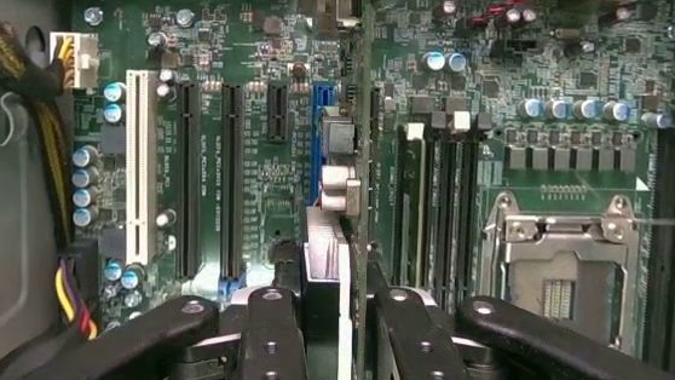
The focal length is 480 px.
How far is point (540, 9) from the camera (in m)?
0.22
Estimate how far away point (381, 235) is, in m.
0.22
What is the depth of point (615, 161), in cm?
21.9
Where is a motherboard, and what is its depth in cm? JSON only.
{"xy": [507, 139], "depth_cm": 22.2}
